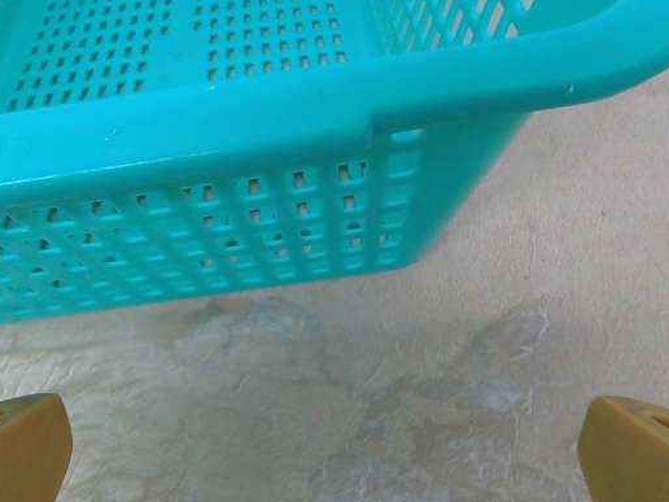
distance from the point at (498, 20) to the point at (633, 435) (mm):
103
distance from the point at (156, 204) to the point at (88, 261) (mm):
36
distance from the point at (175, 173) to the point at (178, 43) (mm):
223
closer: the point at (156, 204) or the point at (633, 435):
point at (633, 435)
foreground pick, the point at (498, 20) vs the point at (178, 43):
point at (498, 20)
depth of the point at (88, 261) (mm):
130
